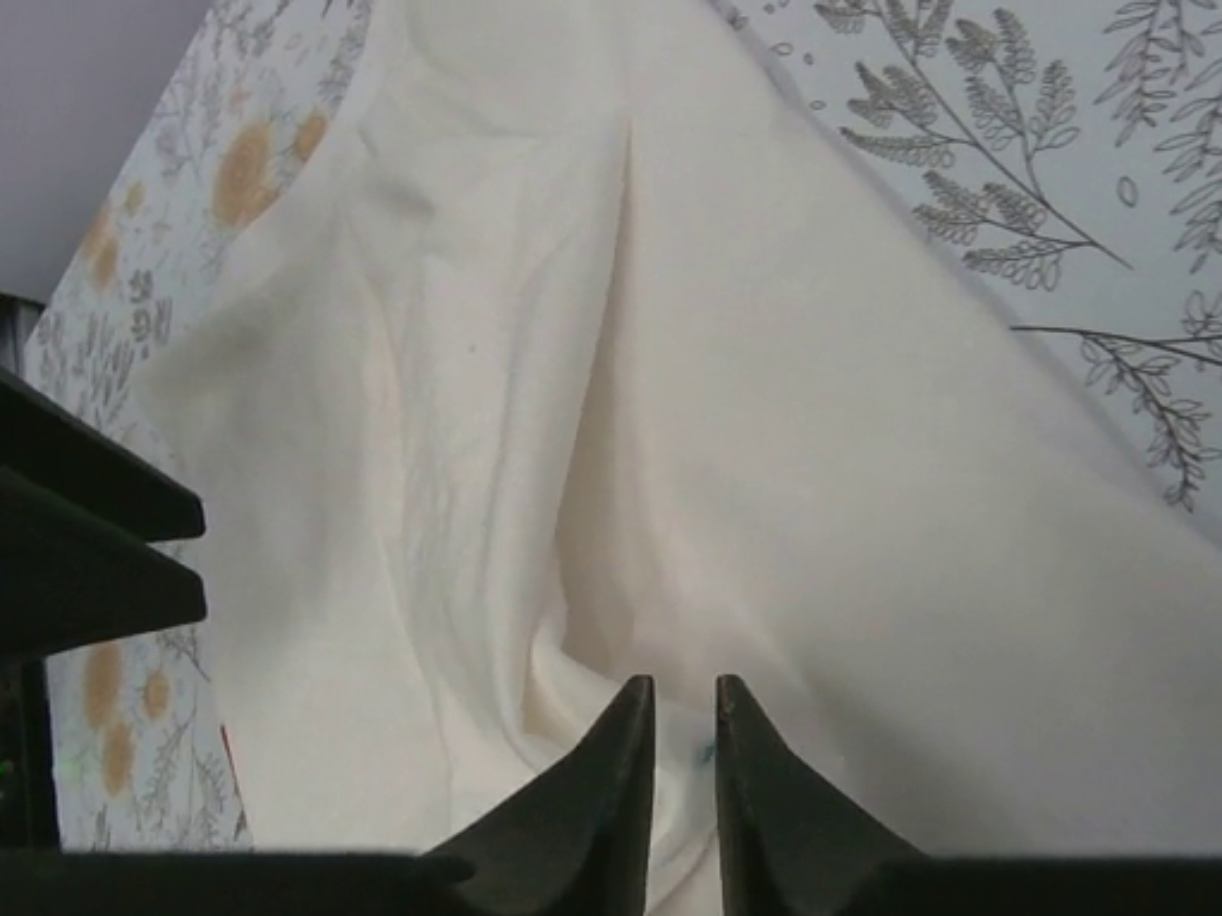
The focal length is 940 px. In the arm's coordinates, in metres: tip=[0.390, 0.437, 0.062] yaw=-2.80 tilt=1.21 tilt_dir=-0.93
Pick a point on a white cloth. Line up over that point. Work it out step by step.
White cloth: at (565, 254)
Going straight down, the gripper lands at: (804, 712)
Offset right in the image ≈ -0.061 m
Offset up in the image ≈ 0.117 m
Image right, in the arm's axes = (cos(yaw), sin(yaw)) = (cos(-2.80), sin(-2.80)) = (-0.942, -0.335)
Image up, in the arm's axes = (-sin(yaw), cos(yaw)) = (0.335, -0.942)
Move = offset right * image right + offset up * image up = -0.061 * (-0.942, -0.335) + 0.117 * (0.335, -0.942) = (0.097, -0.090) m
Goal = tip + move = (0.390, 0.437) + (0.097, -0.090) = (0.487, 0.347) m
Length of the move = sqrt(0.097^2 + (-0.090)^2) = 0.132 m
Lined up already (within 0.02 m)? 0.132 >= 0.02, so no
